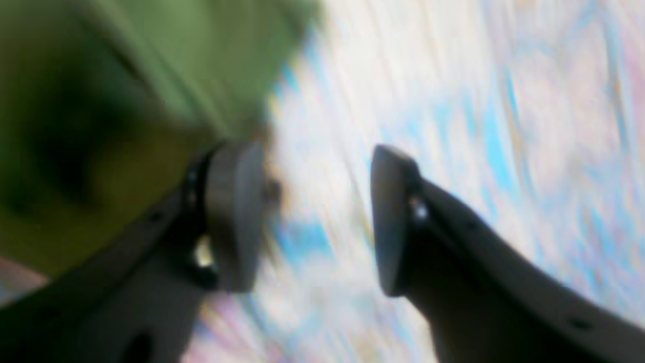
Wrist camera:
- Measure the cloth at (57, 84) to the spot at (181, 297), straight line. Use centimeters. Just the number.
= 13.9
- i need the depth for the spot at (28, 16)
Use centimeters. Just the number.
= 15.4
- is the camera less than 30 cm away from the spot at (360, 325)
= Yes
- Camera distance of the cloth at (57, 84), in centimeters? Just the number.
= 16.0
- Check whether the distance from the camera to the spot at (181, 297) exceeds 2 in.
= Yes
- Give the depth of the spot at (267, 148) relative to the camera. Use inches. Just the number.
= 7.4
